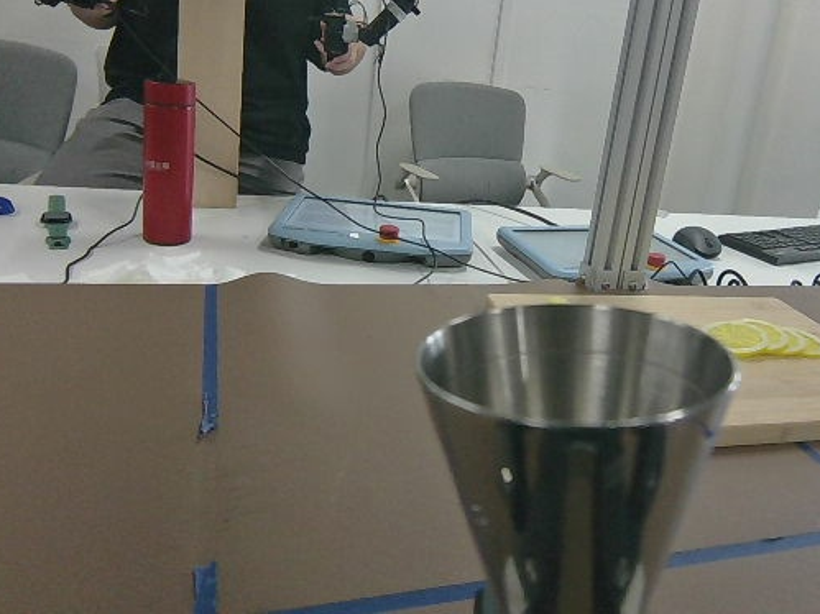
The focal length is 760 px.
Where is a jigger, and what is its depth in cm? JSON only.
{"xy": [561, 445], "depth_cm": 9.7}
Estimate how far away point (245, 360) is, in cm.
55.9
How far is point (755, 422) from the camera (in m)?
0.537
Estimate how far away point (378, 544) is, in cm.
39.2
